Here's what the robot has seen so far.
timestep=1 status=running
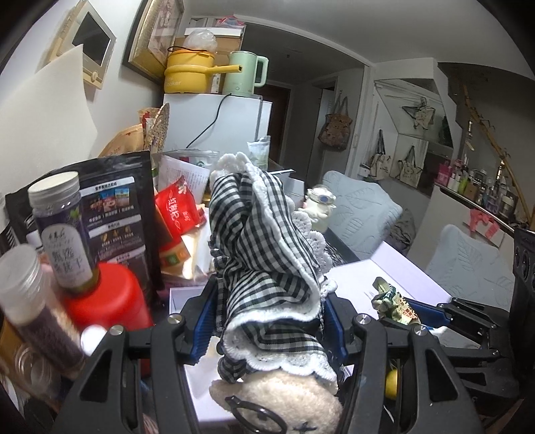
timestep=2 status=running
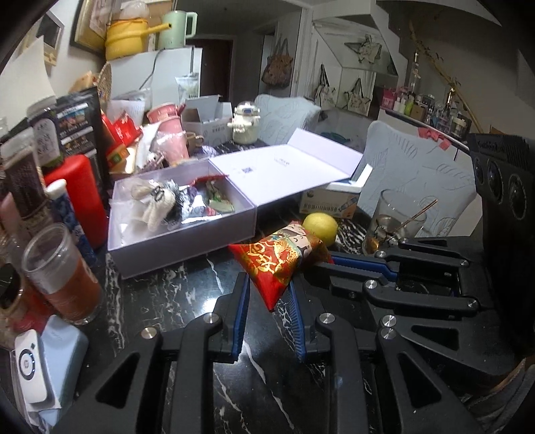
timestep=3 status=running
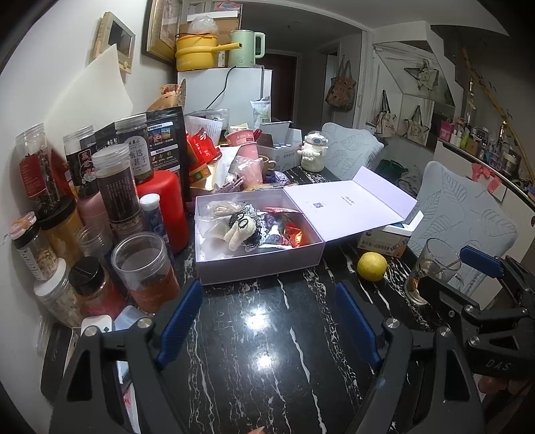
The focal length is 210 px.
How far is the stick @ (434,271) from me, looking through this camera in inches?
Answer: 9.8 in
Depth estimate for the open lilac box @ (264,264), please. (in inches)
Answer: 13.5 in
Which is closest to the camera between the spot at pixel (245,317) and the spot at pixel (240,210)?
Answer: the spot at pixel (245,317)
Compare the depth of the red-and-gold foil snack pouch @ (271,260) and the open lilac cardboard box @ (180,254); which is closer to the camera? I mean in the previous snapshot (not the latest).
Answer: the red-and-gold foil snack pouch
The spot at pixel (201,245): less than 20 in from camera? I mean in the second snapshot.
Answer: yes
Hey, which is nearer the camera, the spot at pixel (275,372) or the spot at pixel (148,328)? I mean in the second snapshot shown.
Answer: the spot at pixel (148,328)
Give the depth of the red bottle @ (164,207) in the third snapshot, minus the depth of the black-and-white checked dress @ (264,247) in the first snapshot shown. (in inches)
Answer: 9.8 in
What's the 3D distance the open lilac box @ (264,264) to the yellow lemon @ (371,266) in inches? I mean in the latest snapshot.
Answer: 7.6 in
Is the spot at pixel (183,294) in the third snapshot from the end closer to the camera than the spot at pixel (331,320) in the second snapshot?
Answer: no
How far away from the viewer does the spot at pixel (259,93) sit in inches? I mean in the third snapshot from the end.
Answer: 125.5 in
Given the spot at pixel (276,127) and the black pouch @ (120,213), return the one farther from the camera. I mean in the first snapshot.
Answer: the spot at pixel (276,127)
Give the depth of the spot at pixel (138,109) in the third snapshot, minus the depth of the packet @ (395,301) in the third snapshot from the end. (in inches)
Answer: 17.4 in
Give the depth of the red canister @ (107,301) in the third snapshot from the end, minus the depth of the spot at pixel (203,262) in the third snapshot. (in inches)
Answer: -6.1 in
